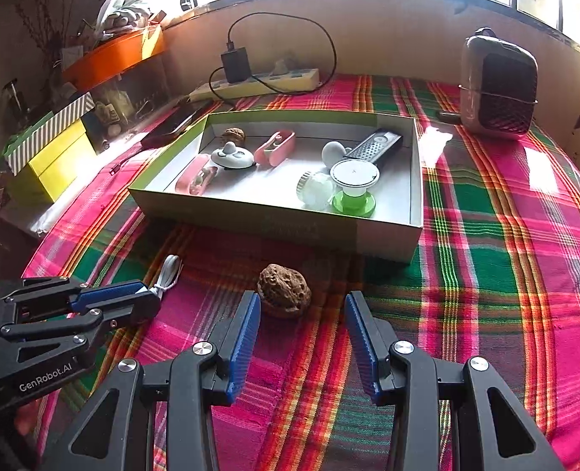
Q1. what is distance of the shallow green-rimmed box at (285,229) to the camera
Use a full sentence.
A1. Measured from the camera, the shallow green-rimmed box at (285,229) is 16.8 cm away.

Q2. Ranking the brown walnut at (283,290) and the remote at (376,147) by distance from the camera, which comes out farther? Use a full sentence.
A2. Given the brown walnut at (283,290) and the remote at (376,147), the farther one from the lens is the remote.

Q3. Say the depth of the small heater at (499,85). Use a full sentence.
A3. The distance from the camera to the small heater at (499,85) is 18.8 cm.

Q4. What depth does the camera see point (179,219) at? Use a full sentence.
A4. Point (179,219) appears at a camera distance of 21.0 cm.

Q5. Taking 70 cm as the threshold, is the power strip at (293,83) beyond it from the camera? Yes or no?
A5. No.

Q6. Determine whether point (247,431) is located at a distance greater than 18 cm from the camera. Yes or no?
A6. No.

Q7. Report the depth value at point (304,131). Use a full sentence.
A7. Judging by eye, point (304,131) is 26.5 cm from the camera.

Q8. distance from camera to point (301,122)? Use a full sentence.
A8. The estimated depth of point (301,122) from the camera is 25.9 cm.

